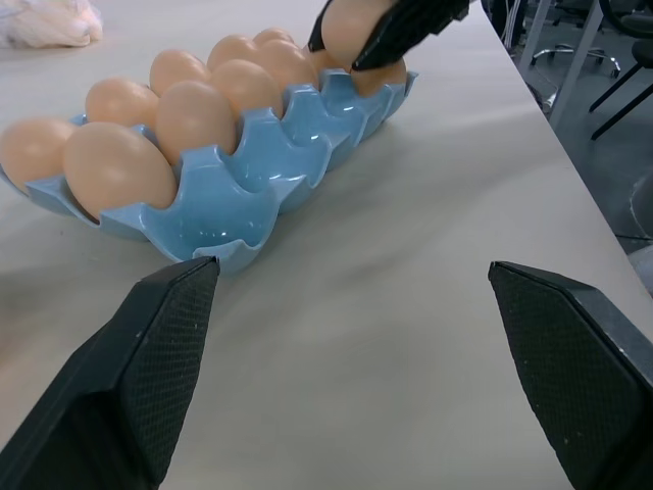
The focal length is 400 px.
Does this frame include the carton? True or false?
true
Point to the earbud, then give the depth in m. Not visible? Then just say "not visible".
not visible
